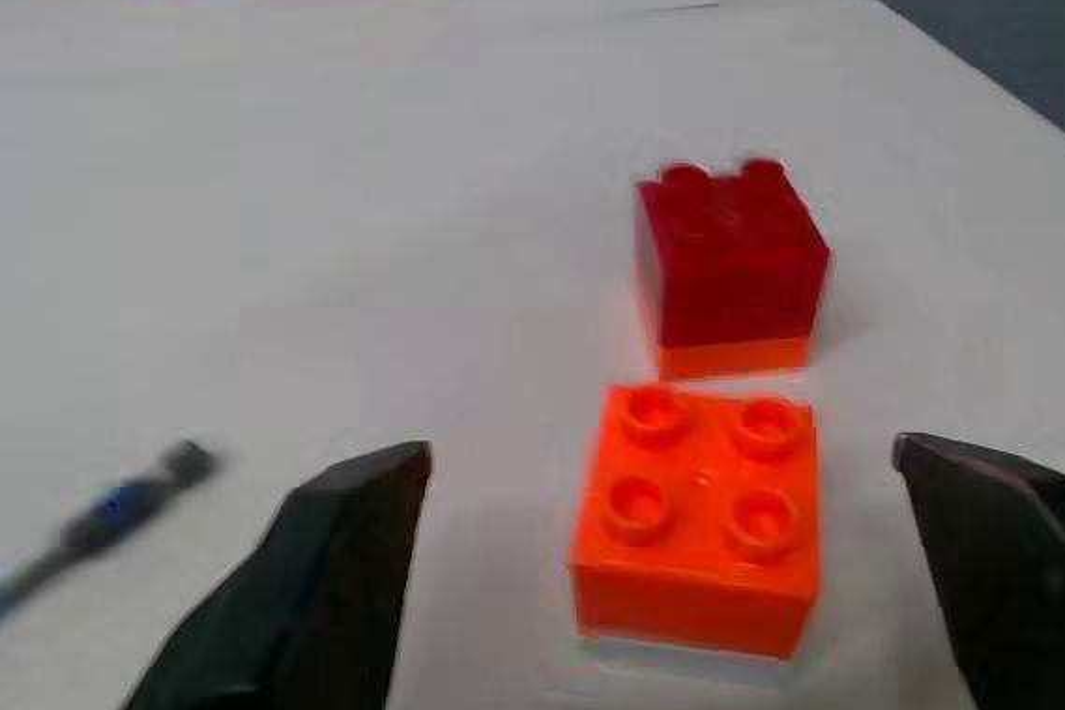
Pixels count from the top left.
The small red toy brick at 697,542 measures 32 mm across.
